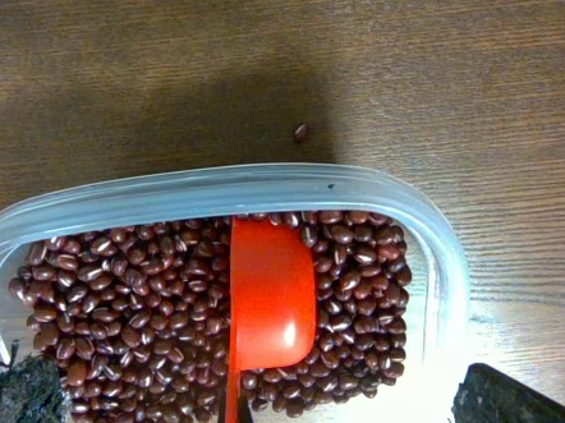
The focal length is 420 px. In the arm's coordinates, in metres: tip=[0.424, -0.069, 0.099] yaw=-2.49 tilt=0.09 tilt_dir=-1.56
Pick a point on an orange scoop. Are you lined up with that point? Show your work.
Orange scoop: pixel (272, 266)
Going straight down, the gripper lands at: (258, 289)
Error right in the image ≈ 0.004 m
Error up in the image ≈ 0.006 m
Image right, in the arm's axes = (cos(yaw), sin(yaw)) = (cos(-2.49), sin(-2.49)) = (-0.795, -0.606)
Image up, in the arm's axes = (-sin(yaw), cos(yaw)) = (0.606, -0.795)
Move = error right * image right + error up * image up = 0.004 * (-0.795, -0.606) + 0.006 * (0.606, -0.795) = (0.000, -0.007) m
Target = tip + move = (0.424, -0.069) + (0.000, -0.007) = (0.424, -0.076) m
Distance to move = sqrt(0.000^2 + (-0.007)^2) = 0.007 m
Lined up (within 0.02 m)? 0.007 < 0.02, so yes
